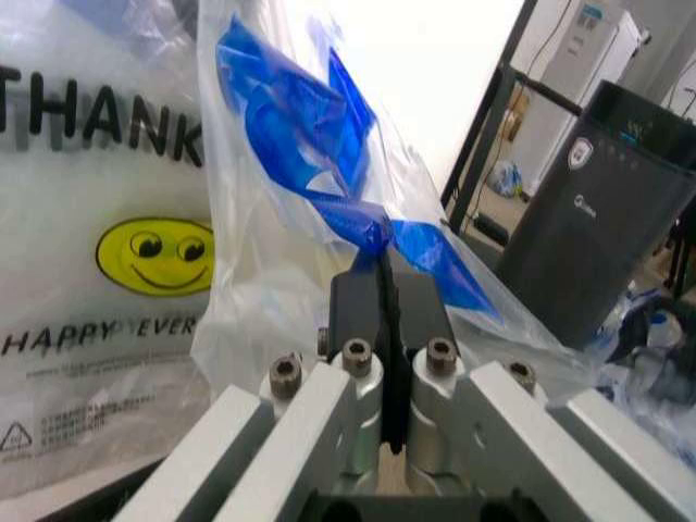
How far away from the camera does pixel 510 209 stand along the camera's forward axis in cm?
239.5

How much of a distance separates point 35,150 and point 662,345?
911 mm

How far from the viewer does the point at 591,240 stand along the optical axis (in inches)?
24.93

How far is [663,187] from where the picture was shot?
587 millimetres

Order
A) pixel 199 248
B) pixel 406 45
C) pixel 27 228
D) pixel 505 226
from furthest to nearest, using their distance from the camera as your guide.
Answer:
pixel 505 226 > pixel 406 45 > pixel 199 248 > pixel 27 228

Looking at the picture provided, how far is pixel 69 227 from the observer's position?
0.25 meters

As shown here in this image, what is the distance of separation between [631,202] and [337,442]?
725 mm

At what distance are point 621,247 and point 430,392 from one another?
2.340 ft

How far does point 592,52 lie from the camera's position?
91.22 inches

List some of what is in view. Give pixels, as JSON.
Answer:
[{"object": "bag", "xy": [325, 141]}]

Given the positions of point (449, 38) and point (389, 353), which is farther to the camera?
point (449, 38)

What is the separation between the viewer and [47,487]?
314 millimetres

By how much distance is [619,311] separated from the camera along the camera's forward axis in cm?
68.9

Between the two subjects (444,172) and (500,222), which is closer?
(444,172)

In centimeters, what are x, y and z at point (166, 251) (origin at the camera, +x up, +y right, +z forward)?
(0.6, -15.2, 29.7)

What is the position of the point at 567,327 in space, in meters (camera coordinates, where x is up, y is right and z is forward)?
(-0.097, 0.424, 0.681)

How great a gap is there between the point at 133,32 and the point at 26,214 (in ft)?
0.37

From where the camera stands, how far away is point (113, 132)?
24.2cm
